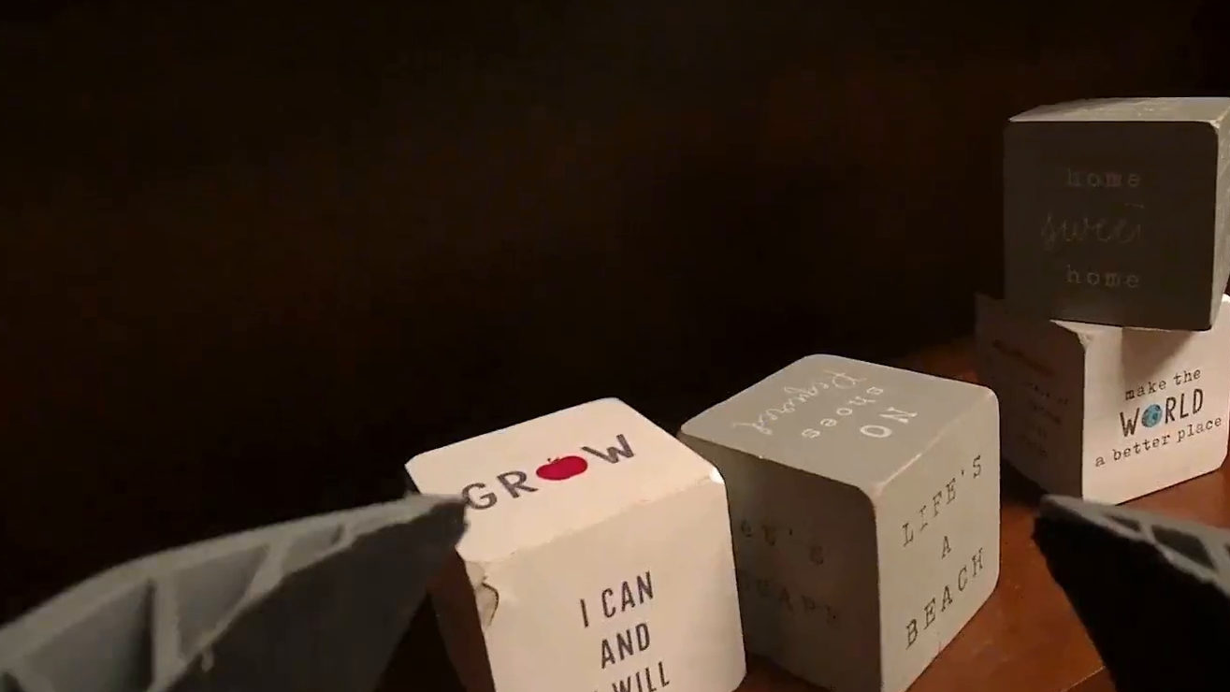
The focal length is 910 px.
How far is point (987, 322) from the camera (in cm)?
38.7
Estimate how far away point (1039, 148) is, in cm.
33.1
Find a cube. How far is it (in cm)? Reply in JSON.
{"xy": [860, 472], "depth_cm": 24.8}
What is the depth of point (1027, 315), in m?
0.352
